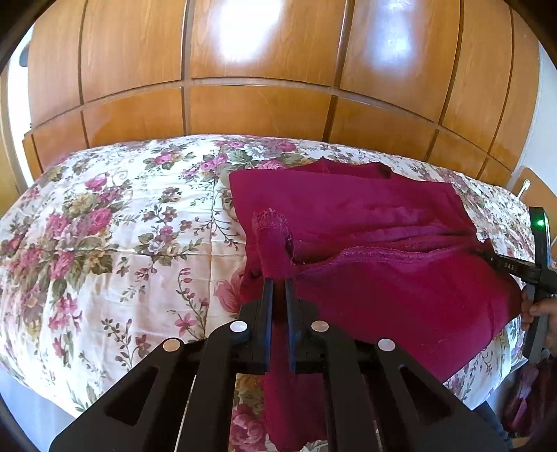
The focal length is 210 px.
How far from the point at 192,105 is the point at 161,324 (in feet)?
1.75

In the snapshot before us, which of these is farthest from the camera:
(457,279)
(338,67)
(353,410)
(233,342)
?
(338,67)

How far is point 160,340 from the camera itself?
13.6 cm

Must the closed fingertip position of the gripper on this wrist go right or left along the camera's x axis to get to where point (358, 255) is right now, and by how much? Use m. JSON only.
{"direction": "right", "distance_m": 0.066}

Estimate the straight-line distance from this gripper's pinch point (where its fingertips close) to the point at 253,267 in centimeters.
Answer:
5.8

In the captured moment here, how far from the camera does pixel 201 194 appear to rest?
0.29 metres

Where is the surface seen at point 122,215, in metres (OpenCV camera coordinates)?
(-0.215, -0.023, 0.237)

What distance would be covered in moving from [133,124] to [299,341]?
2.218 feet

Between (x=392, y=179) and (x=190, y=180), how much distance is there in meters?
0.33

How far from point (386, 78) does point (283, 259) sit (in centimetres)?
59.1

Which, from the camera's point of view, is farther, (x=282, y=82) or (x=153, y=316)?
(x=282, y=82)

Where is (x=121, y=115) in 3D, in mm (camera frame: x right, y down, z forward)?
(-457, -340, 428)

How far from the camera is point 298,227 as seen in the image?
0.23m

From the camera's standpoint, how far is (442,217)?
26.2 centimetres

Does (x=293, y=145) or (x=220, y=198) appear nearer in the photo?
(x=220, y=198)

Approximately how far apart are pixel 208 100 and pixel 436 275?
58.9 cm

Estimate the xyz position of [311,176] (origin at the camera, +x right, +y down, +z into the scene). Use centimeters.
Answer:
(4.6, -7.7, 28.6)

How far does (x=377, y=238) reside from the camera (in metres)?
0.22

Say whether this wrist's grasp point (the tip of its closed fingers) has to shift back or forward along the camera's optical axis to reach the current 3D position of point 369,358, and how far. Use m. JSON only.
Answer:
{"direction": "back", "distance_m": 0.069}

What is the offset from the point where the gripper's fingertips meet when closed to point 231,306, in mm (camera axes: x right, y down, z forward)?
(-39, 28, 41)

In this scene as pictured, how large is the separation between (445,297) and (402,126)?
572 millimetres

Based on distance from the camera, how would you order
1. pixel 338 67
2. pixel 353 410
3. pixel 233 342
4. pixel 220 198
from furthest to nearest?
pixel 338 67 → pixel 220 198 → pixel 233 342 → pixel 353 410

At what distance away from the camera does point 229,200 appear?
0.29m

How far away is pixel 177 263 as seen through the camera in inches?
7.76

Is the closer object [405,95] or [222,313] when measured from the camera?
[222,313]

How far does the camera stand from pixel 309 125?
0.53 metres

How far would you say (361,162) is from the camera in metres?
0.42
